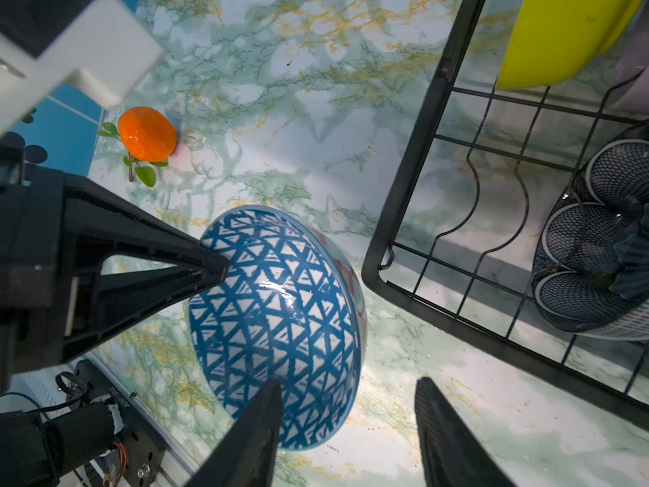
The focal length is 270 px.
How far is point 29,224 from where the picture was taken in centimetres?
9.6

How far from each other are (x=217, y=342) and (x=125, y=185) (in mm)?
363

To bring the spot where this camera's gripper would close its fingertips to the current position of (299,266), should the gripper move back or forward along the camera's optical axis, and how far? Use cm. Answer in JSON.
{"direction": "forward", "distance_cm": 7.6}

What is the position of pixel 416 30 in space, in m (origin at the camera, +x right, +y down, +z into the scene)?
(0.091, -0.195, 0.259)

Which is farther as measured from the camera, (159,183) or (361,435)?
(159,183)

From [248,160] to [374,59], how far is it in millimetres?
174

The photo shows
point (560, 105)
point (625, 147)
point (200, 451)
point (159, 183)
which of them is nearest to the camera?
point (625, 147)

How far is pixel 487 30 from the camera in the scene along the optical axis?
0.23m

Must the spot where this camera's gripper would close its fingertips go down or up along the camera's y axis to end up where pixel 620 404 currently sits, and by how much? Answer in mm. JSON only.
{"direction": "down", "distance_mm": 43}

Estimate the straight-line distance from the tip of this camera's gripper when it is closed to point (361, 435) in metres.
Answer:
0.20

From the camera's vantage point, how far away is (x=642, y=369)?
18.0 centimetres

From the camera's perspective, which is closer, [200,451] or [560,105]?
[560,105]

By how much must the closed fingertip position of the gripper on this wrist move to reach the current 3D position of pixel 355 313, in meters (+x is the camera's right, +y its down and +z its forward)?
(0.007, -0.021, 0.019)

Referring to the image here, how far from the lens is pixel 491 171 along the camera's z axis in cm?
22.4

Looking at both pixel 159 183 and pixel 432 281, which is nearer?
pixel 432 281

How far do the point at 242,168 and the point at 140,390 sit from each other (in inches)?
12.31

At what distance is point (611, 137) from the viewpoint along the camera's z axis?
0.19m

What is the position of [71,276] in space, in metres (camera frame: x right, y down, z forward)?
(-0.099, 0.012, 0.113)

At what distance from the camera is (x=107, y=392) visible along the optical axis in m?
0.40

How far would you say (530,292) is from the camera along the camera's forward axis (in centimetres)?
20.9

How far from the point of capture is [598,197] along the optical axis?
0.586 feet

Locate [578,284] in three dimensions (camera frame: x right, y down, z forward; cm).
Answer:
(17.1, 2.6, 17.3)

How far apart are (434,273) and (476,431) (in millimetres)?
124

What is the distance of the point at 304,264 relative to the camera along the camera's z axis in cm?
16.9

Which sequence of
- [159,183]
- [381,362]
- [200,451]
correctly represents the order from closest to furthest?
[381,362] → [200,451] → [159,183]

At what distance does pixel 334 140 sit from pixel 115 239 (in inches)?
8.68

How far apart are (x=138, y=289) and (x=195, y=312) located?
3.5 cm
